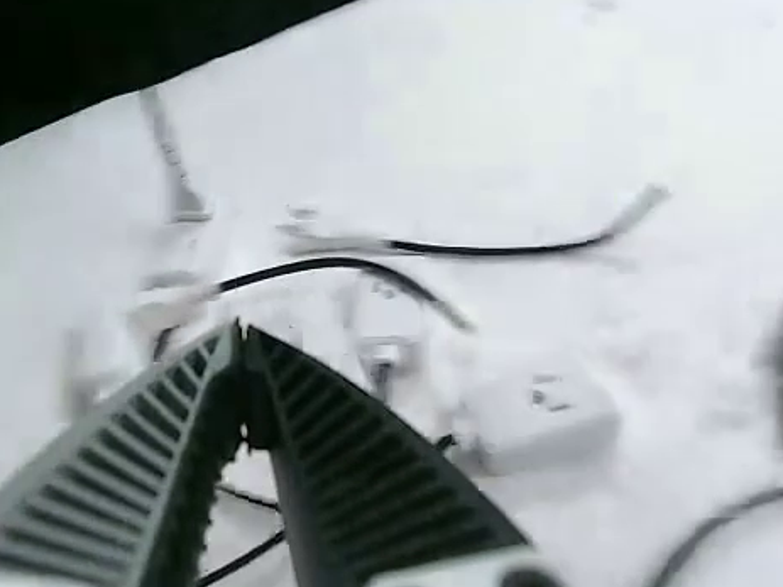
[request] is the plug @ [543, 416] over 3 centimetres wide
1) Yes 2) No
[reply] 1)
